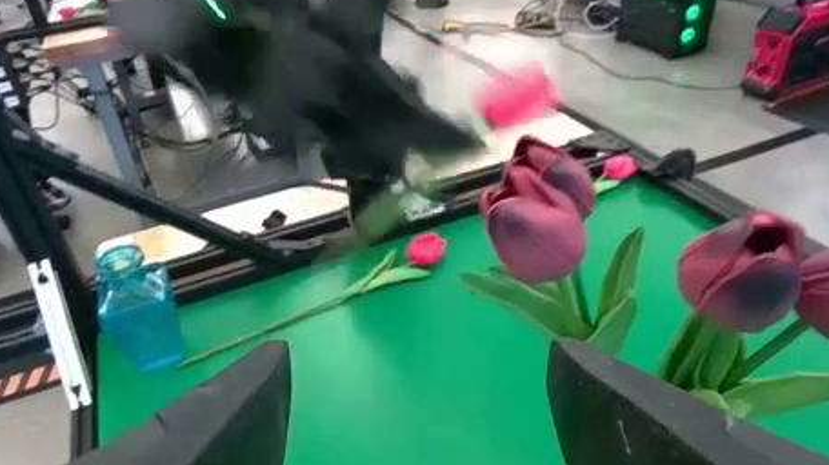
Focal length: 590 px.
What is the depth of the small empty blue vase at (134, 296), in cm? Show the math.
Actual size ≈ 13.6 cm
Endpoints: (123, 241), (149, 371)
Size in the image = √((149 − 123)² + (371 − 241)²) = 133 px
Depth = focal length × actual size ÷ size in the image = 590 × 13.6 ÷ 133 = 60.3 cm
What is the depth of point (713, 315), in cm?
18.1
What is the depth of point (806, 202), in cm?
212.3
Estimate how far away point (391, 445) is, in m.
0.510
